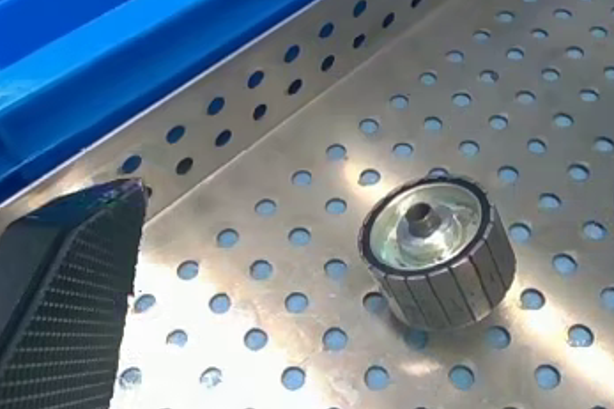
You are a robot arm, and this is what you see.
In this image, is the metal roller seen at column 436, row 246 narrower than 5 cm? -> Yes
